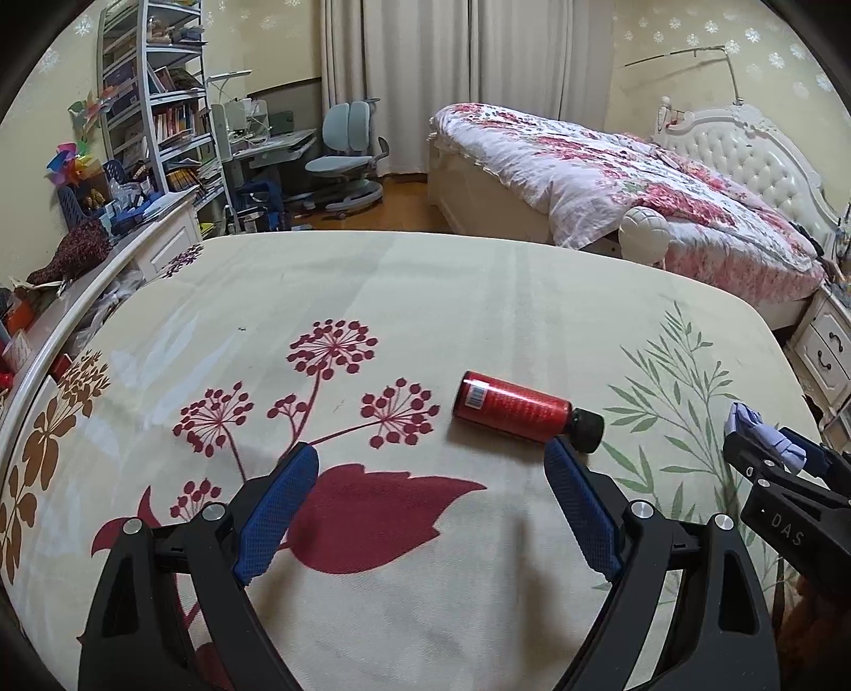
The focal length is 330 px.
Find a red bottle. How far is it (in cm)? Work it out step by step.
Pixel: (498, 404)
Endpoints: (523, 437), (537, 391)
Size in the image = √((537 − 523)² + (437 − 391)²) = 48 px
True size ≈ 2.2 cm
Depth = focal length × true size ÷ size in the image = 330 × 2.2 ÷ 48 = 15.1 cm
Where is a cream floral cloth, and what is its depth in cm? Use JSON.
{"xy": [430, 562], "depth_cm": 11.0}
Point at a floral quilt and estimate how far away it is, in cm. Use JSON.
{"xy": [580, 176], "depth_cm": 51.3}
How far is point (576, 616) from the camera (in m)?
0.088
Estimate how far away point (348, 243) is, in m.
0.302
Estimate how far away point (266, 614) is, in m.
0.090
